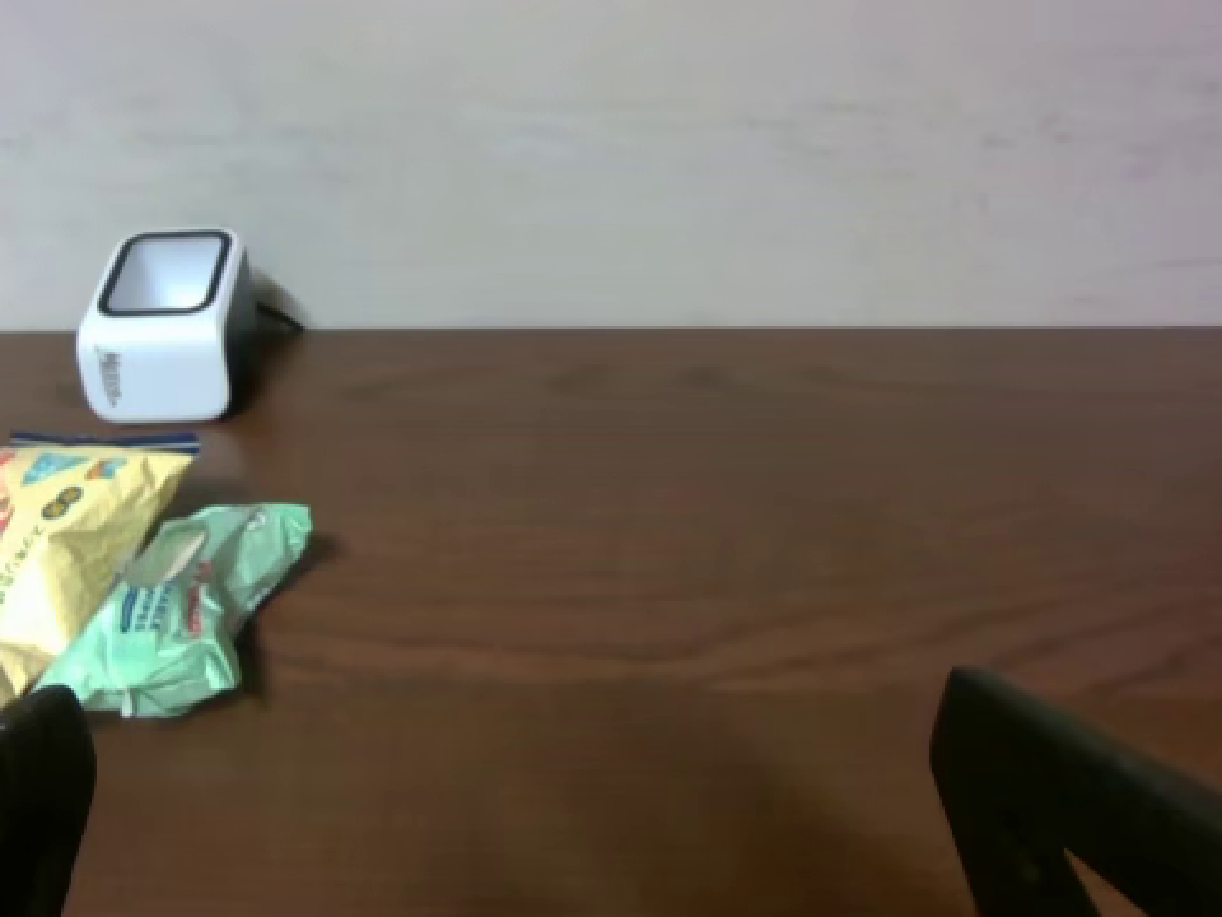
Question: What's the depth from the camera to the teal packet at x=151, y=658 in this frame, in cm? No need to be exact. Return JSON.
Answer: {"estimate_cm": 29}

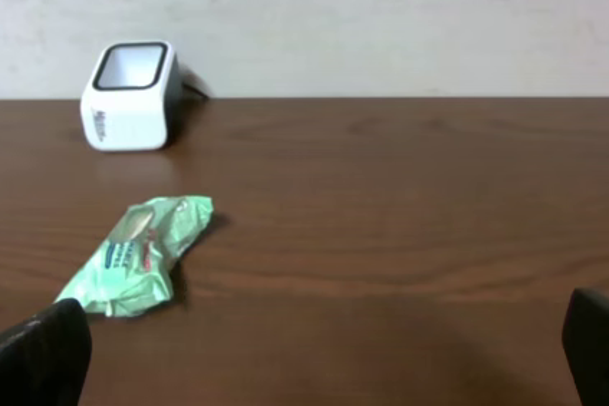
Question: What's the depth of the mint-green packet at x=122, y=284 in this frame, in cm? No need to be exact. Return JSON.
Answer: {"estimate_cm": 29}

